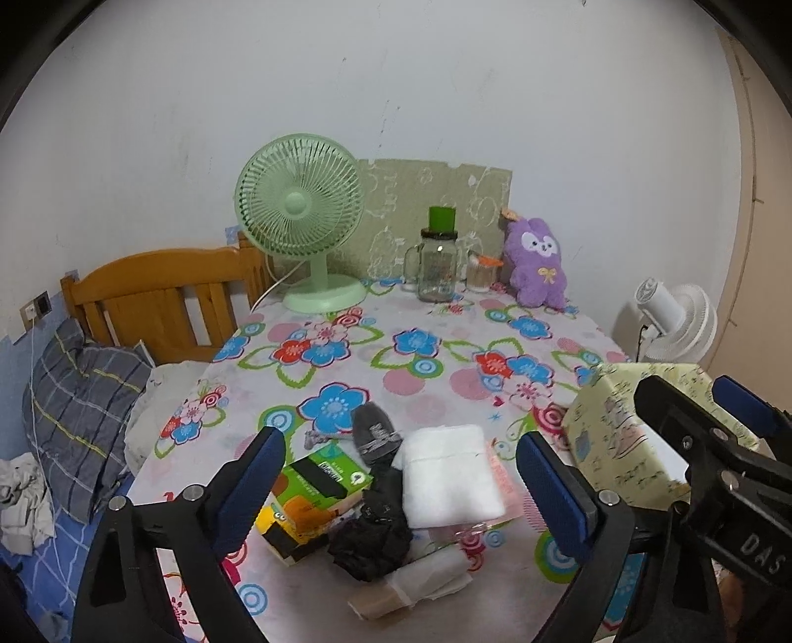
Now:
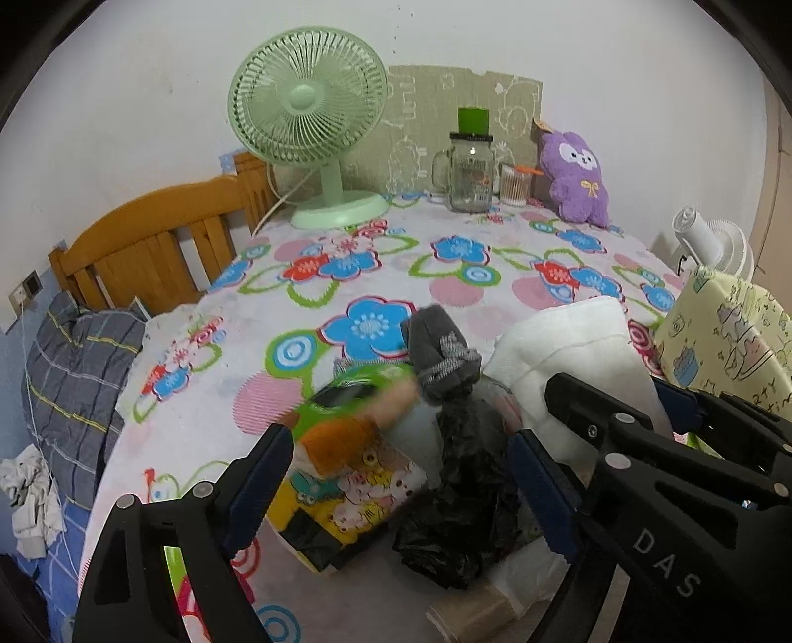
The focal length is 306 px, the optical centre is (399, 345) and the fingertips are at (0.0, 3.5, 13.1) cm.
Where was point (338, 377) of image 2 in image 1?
[307, 446]
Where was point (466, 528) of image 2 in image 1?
[370, 543]
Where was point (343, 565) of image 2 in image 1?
[299, 560]
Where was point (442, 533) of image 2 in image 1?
[357, 544]
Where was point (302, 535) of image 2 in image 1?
[275, 537]
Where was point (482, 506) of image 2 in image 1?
[381, 532]
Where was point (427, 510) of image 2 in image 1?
[349, 530]
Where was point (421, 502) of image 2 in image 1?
[347, 525]
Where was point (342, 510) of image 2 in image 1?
[300, 525]
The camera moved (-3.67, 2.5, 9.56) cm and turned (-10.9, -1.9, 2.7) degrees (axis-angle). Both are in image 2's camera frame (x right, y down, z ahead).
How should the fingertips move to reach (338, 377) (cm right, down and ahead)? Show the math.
In image 1: (307, 446)
Lens distortion: too large to triangulate
Depth by eye ≈ 16.9 cm
Right of the camera = (x - centre x) * depth / focal length = (338 - 399) * 16.9 / 306 = -3.4 cm
Down from the camera = (y - centre y) * depth / focal length = (377 - 345) * 16.9 / 306 = 1.8 cm
From the fingertips = (right, down, depth) - fingertips = (-3.4, 1.8, 16.9) - (0.0, 3.5, 13.1) = (-3.4, -1.7, 3.8) cm
Between the fingers? no
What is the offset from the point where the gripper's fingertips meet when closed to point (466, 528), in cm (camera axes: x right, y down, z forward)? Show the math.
In image 1: (370, 543)
Lens distortion: too large to triangulate
Depth by eye ≈ 11.1 cm
Right of the camera ≈ 2.8 cm
Down from the camera ≈ 7.8 cm
From the fingertips = (right, down, depth) - fingertips = (2.8, 7.8, 11.1) - (0.0, 3.5, 13.1) = (2.8, 4.3, -2.0) cm
Between the fingers? no
